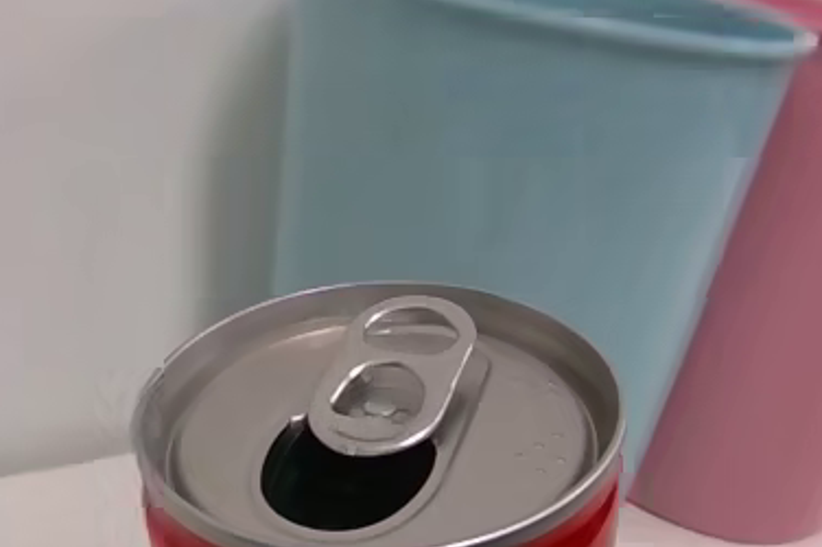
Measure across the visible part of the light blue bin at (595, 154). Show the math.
Real span ≈ 13.9 cm
Edges: (292, 76), (718, 253)
Span in the image = √((718 - 292)² + (253 - 76)²) = 461 px
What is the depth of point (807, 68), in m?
0.298
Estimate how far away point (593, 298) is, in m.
0.240
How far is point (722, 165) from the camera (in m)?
0.234
